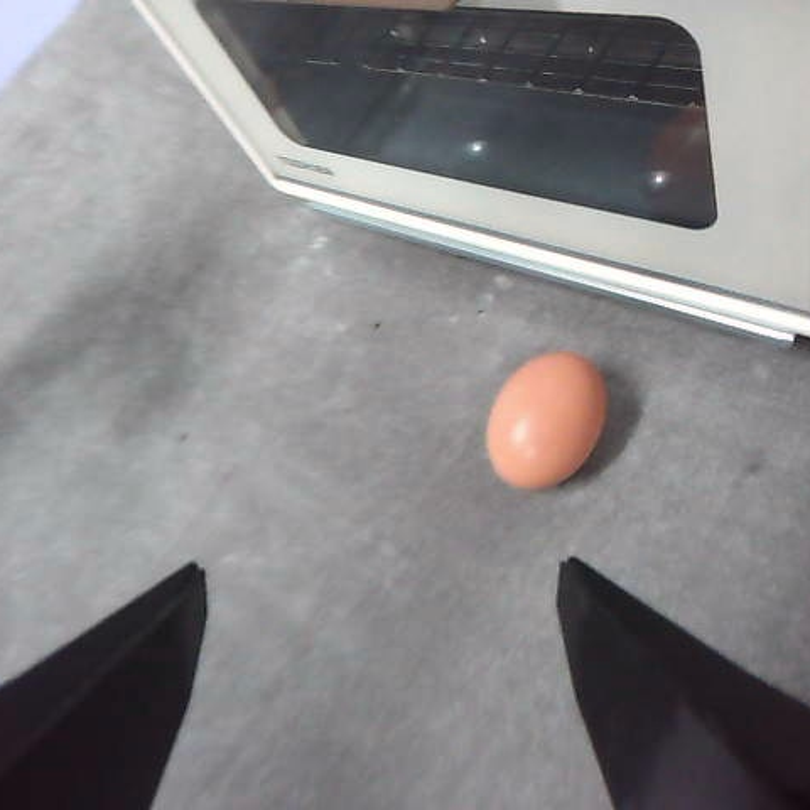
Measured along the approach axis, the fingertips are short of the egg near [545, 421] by 17 cm.
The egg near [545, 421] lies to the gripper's right.
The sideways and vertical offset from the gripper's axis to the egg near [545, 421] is 6 cm right and 4 cm down.
